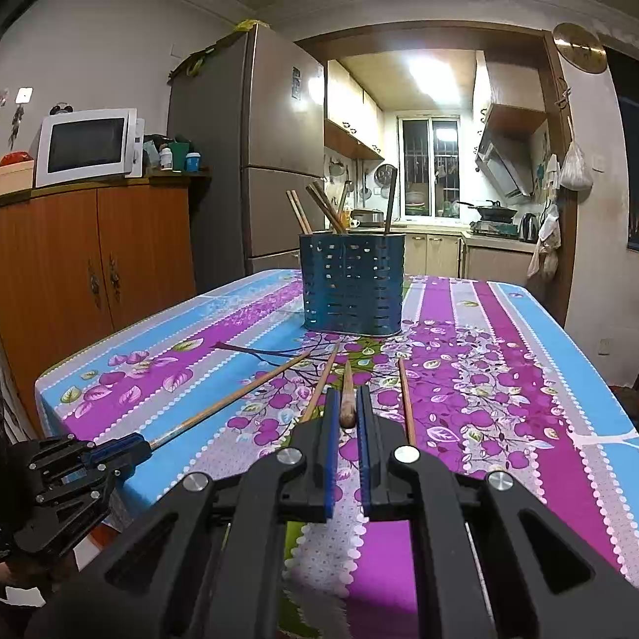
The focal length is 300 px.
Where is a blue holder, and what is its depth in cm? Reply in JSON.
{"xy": [353, 285], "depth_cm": 40.0}
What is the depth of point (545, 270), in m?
1.32
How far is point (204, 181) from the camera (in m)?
1.05
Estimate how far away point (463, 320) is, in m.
0.47
